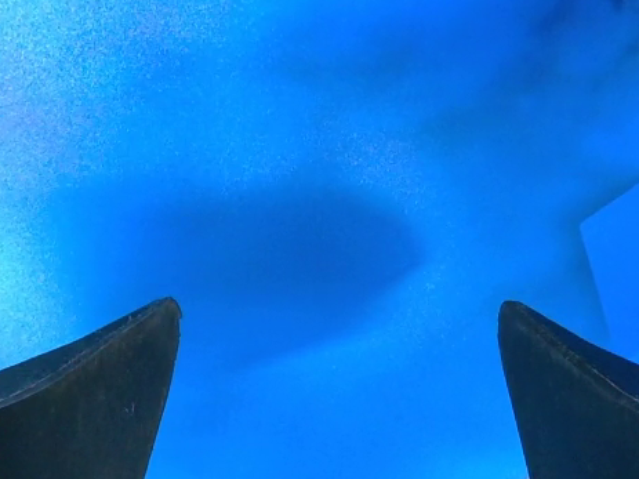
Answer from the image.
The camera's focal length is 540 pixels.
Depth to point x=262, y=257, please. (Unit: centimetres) 19.0 cm
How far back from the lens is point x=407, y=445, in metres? 0.229 m
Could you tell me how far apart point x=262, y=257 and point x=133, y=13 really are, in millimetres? 85 mm
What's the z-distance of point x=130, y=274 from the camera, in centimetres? 18.6 cm
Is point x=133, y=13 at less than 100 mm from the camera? no
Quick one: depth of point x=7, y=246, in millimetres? 177 mm
